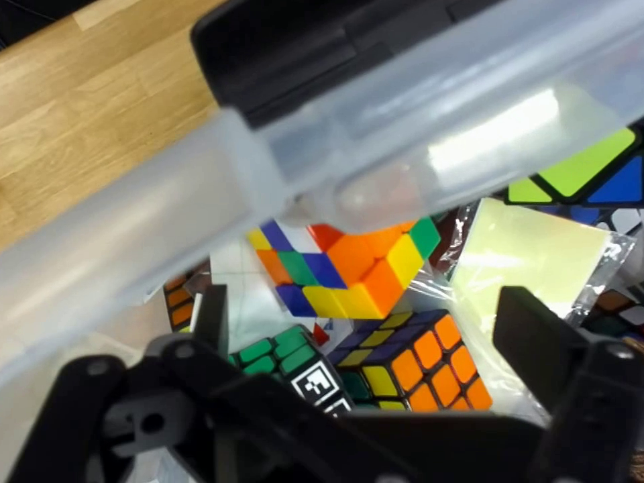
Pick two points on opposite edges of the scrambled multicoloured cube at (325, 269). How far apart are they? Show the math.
Actual size ≈ 6.7 cm
Endpoints: (267, 271), (419, 268)
Size in the image = √((419 - 267)² + (271 - 268)²) = 152 px
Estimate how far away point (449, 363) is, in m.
0.245
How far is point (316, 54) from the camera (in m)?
0.122
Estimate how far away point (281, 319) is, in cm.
23.8
